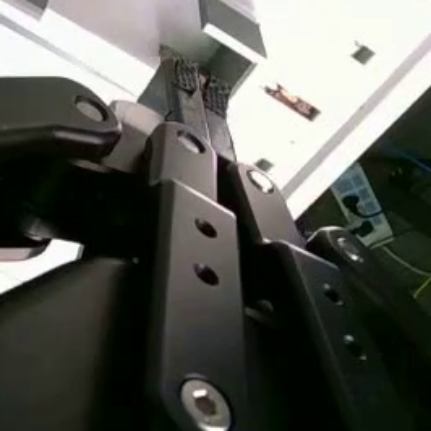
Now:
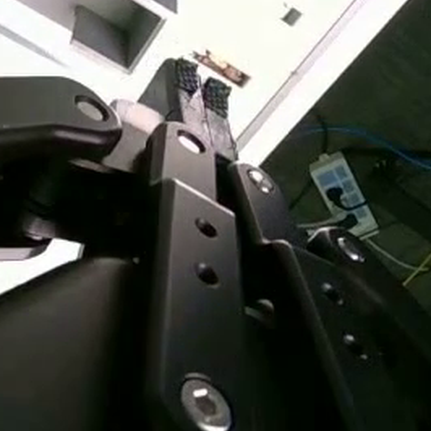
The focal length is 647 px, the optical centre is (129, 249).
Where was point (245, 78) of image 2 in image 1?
[315, 112]
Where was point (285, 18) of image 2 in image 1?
[356, 55]
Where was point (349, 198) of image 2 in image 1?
[365, 206]
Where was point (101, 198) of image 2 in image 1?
moved
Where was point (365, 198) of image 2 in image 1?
[381, 206]
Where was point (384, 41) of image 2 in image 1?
hidden
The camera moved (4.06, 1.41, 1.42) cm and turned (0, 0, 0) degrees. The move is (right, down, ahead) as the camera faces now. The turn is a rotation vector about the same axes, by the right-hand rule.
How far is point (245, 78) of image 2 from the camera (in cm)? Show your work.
Match in image 1: (315, 112)
Lens distortion: small
Corrected for the turn = (315, 112) rotated by (0, 0, 0) degrees = (315, 112)
Parallax in x = 315 - 245 = 70 px
Pixels from centre = 315 - 129 = 186 px
Depth = (focal length × move right - pixels from centre × move ahead) / parallax = (647 × 4.06 - 186 × 1.42) / 70 = (2626.82 - 264.12) / 70 = 2362.7 / 70 = 33.8 cm
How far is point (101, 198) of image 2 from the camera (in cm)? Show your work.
Match in image 1: it moved, so can't triangulate
Depth by eye ≈ 12.0 cm
